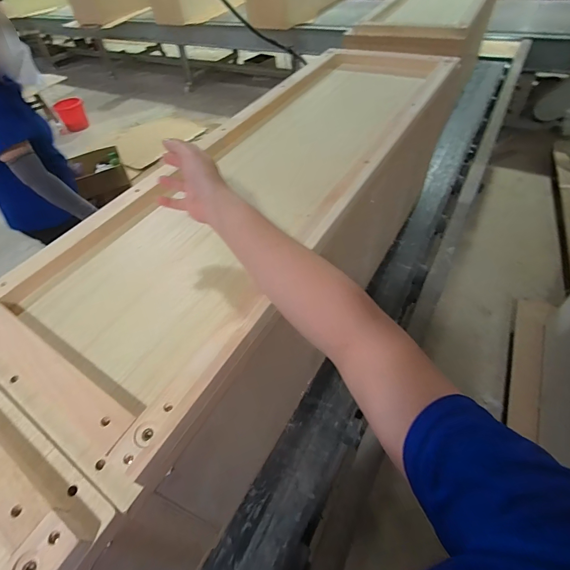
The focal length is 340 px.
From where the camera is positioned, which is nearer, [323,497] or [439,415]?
[439,415]

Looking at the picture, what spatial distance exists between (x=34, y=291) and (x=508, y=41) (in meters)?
2.676

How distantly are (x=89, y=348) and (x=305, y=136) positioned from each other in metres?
0.585

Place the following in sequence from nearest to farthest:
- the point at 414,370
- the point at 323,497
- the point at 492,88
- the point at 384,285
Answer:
the point at 414,370 < the point at 323,497 < the point at 384,285 < the point at 492,88

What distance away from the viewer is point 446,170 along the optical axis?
1.297 metres

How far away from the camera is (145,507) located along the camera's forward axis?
1.106 ft

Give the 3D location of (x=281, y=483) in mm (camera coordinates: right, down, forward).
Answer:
(-10, 378, 675)

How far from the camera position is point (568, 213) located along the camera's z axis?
1.984m

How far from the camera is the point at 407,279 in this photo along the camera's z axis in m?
0.958

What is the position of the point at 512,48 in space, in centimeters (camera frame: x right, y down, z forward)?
(129.5, -136.3, 197.2)

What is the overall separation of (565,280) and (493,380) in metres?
0.738

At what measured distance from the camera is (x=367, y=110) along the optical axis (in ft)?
2.525

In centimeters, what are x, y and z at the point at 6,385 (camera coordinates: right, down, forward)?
(-33.4, 11.9, 38.9)

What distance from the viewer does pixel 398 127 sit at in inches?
26.22

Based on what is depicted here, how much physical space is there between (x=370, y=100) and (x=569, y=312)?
1147 millimetres

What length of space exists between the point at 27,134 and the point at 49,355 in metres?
1.042

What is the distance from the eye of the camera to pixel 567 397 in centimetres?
117.2

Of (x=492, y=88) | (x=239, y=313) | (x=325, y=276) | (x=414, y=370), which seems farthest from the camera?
(x=492, y=88)

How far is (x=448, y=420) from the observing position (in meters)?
0.245

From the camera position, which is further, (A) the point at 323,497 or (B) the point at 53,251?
(A) the point at 323,497

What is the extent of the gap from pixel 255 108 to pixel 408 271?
60.3 cm

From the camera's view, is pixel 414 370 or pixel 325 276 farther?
pixel 325 276

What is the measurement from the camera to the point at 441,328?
1.631m
